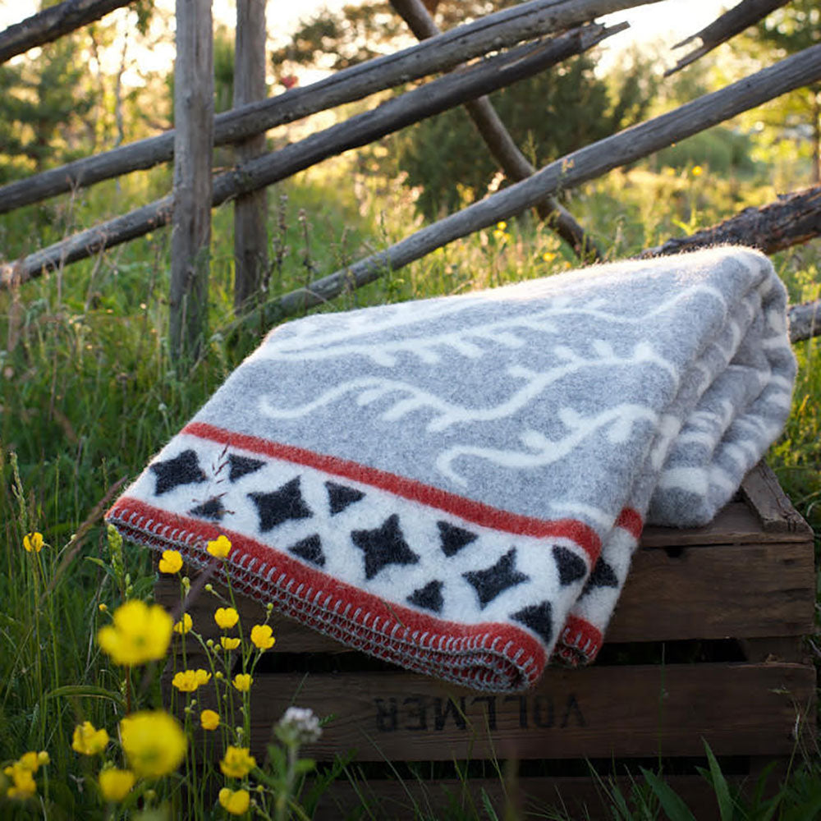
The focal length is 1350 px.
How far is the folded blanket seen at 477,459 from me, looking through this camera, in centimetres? roughly 113.6 centimetres
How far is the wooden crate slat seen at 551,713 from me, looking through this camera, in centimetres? roughly 116.1 centimetres
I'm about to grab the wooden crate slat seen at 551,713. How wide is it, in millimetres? roughly 74 millimetres
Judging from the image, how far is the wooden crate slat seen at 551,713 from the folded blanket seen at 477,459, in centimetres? roughly 22.9 centimetres
